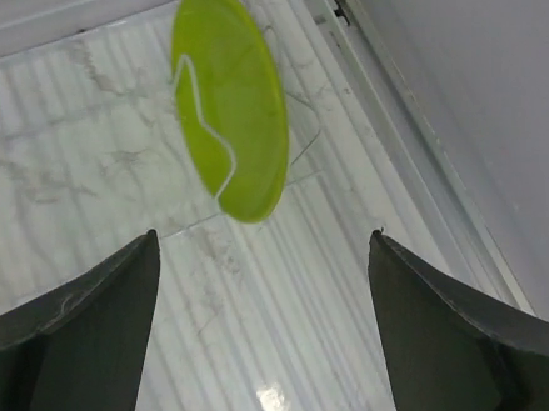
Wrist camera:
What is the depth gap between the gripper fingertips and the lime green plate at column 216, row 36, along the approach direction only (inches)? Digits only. 7.1
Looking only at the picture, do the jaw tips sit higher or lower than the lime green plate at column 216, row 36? lower
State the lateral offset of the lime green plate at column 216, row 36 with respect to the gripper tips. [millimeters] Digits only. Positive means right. -29
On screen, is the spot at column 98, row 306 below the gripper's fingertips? yes
